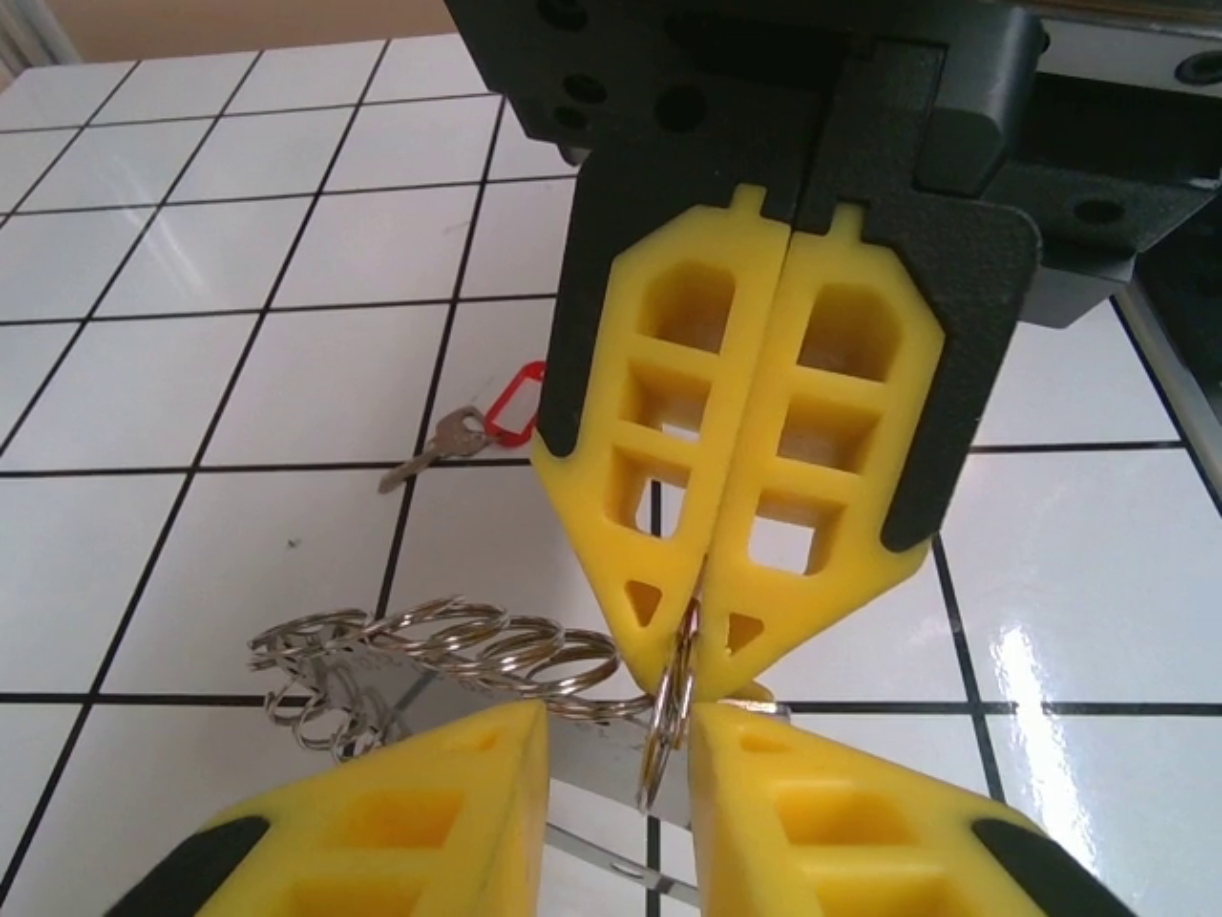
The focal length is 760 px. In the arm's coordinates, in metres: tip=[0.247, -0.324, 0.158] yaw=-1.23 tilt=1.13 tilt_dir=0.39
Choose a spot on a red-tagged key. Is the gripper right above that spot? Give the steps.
Red-tagged key: pixel (480, 423)
Where the gripper would land: (673, 913)
Error right in the image ≈ -0.073 m
Error up in the image ≈ 0.183 m
Image right, in the arm's axes = (cos(yaw), sin(yaw)) = (cos(-1.23), sin(-1.23)) = (0.334, -0.942)
Image up, in the arm's axes = (-sin(yaw), cos(yaw)) = (0.942, 0.334)
Move = error right · image right + error up · image up = -0.073 · (0.334, -0.942) + 0.183 · (0.942, 0.334) = (0.148, 0.130) m
Target = tip + move = (0.247, -0.324) + (0.148, 0.130) = (0.395, -0.194) m
Distance to move = √(0.148² + 0.130²) = 0.197 m
Lined up (within 0.02 m)? 0.197 ≥ 0.02, so no
